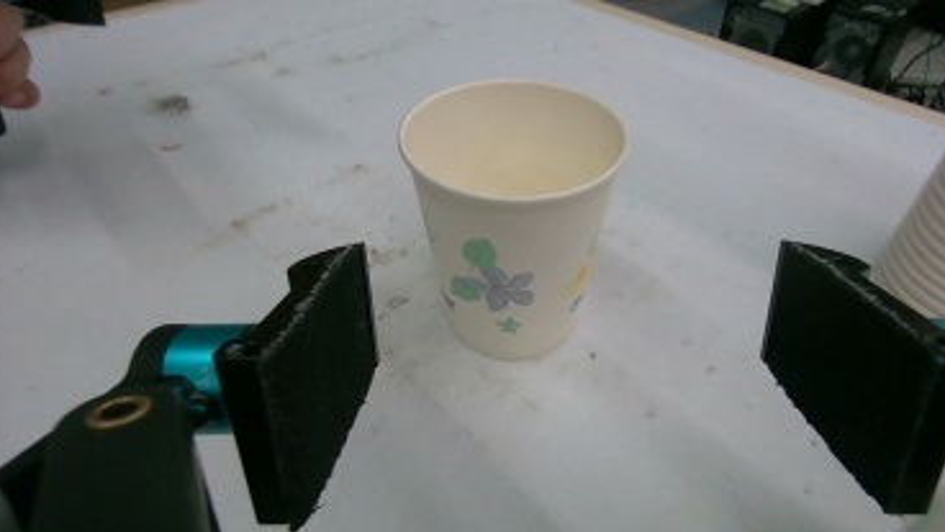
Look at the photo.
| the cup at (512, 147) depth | 20.2 centimeters |
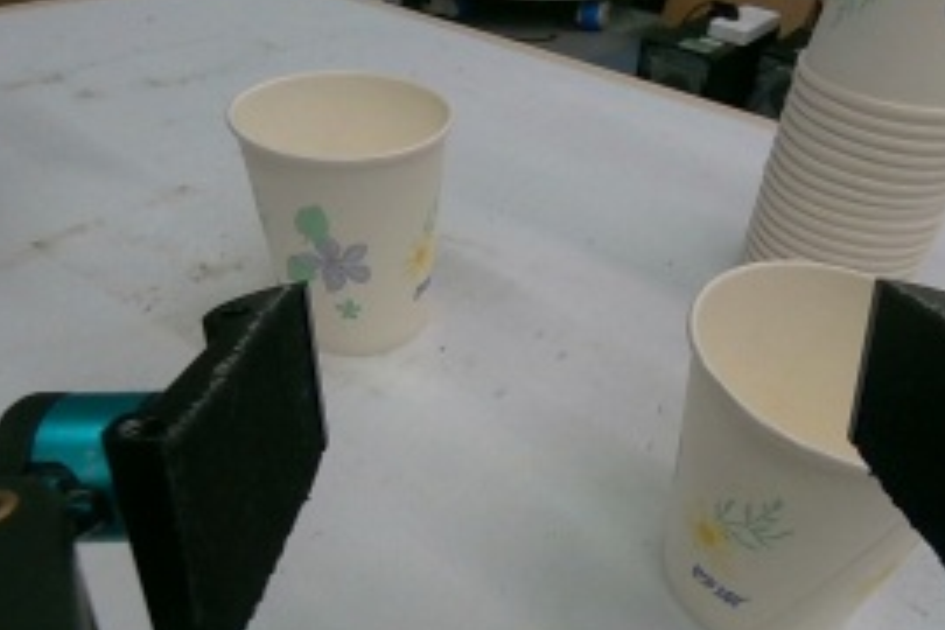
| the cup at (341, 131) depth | 27.7 centimeters |
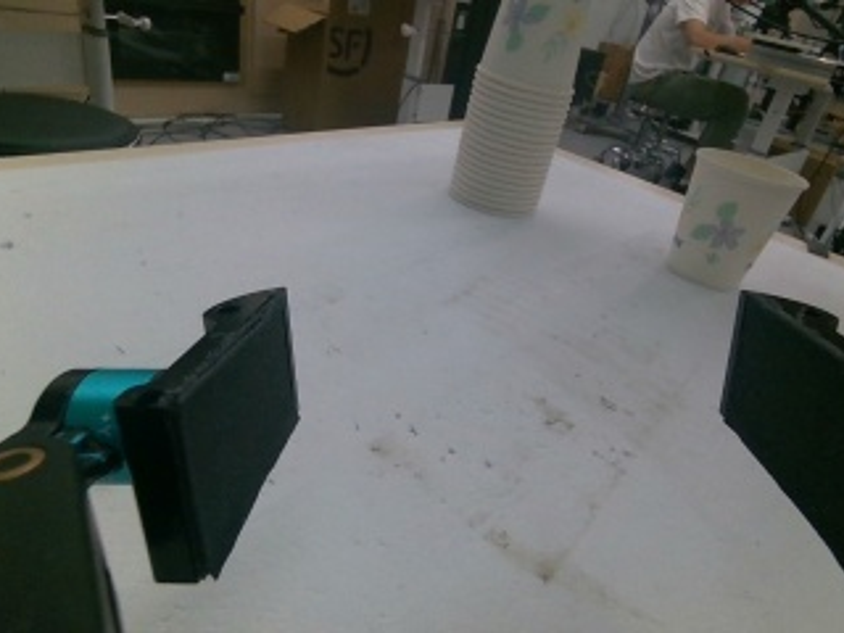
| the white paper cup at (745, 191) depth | 35.3 centimeters |
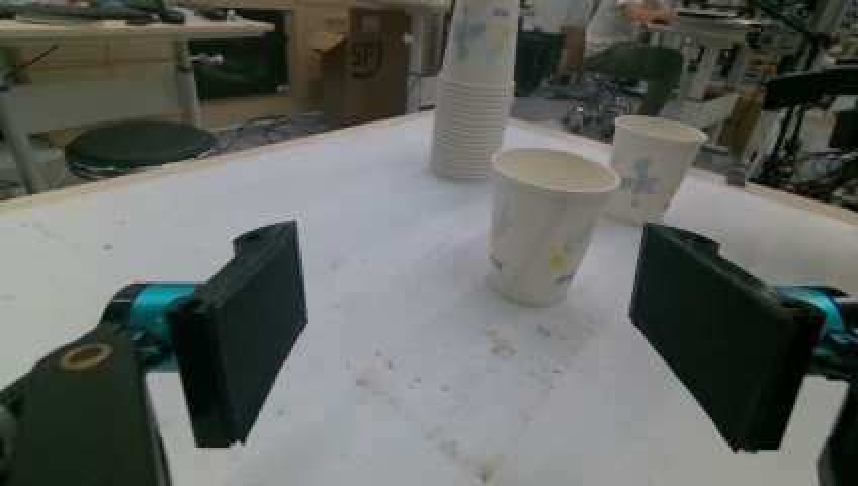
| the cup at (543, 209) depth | 23.0 centimeters |
